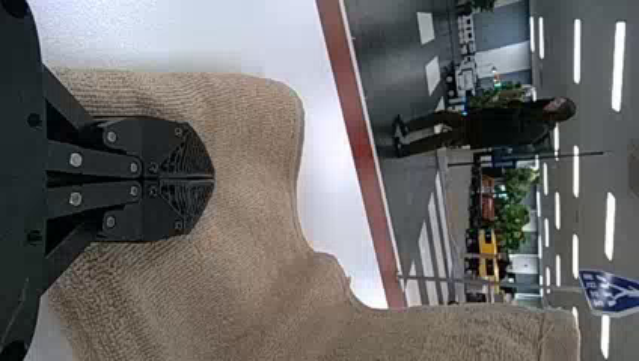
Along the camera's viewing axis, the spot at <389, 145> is 325 cm out.
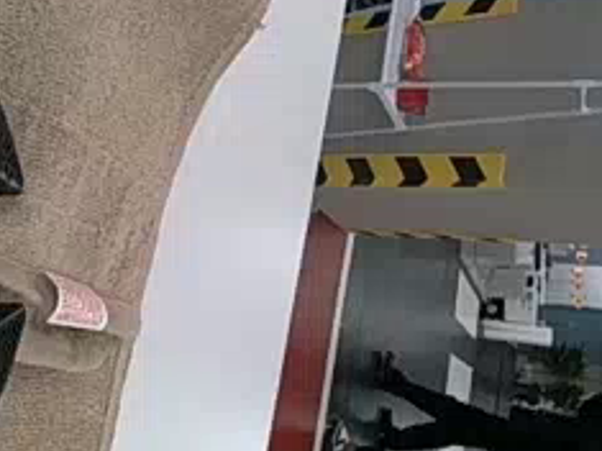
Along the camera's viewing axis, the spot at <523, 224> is 237 cm out.
